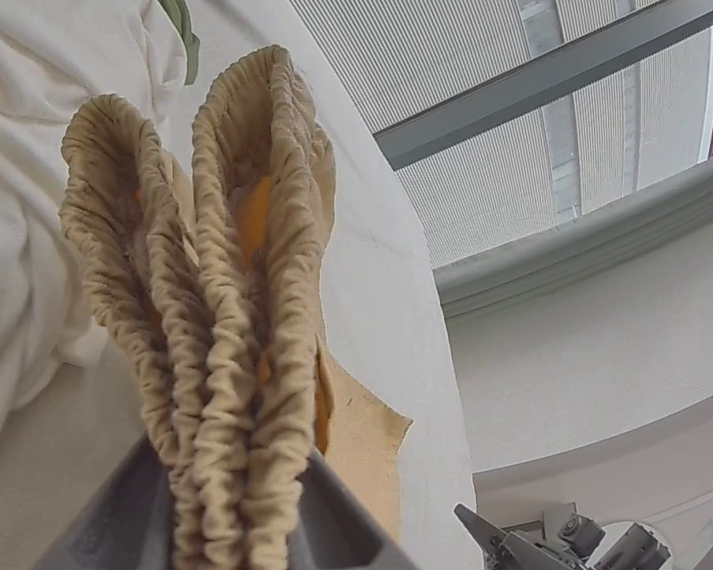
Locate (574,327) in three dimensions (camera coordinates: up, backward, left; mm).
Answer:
(-231, -2038, -1077)

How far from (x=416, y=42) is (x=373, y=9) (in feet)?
0.63

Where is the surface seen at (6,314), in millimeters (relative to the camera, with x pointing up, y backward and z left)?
(-14, -93, 102)

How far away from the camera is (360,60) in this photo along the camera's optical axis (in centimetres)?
121.7

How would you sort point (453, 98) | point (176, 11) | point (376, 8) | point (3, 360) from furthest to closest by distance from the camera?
1. point (453, 98)
2. point (376, 8)
3. point (176, 11)
4. point (3, 360)

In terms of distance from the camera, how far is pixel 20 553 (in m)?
0.10

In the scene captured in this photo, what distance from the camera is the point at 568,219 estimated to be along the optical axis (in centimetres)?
184.0

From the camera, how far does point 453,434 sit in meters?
0.99

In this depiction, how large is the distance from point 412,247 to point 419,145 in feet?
1.48

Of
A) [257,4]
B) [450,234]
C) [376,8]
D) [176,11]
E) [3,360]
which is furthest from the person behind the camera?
[450,234]

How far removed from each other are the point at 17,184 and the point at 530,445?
2.21m

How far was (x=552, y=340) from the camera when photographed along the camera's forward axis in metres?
2.06

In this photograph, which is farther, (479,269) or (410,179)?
(479,269)

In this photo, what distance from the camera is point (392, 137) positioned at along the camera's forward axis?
1483mm

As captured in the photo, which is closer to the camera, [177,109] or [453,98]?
[177,109]

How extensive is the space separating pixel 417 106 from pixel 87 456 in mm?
1504

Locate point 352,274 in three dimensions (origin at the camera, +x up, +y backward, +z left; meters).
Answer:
(0.013, -0.541, 0.005)

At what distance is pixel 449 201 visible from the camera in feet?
5.50

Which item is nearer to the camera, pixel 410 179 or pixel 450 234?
pixel 410 179

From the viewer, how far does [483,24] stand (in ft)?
3.90

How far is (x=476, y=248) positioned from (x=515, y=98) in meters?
0.74

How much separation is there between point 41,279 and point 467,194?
1.69 metres

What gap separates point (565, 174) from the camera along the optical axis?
5.443ft
